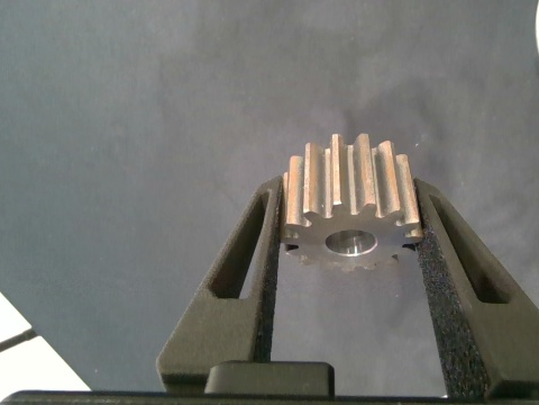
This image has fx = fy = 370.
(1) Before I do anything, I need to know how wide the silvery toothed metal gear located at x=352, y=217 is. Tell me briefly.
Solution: Width-wise, the silvery toothed metal gear located at x=352, y=217 comes in at 39 millimeters.
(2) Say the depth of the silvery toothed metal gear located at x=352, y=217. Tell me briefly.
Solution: The silvery toothed metal gear located at x=352, y=217 is at a depth of 103 millimeters.
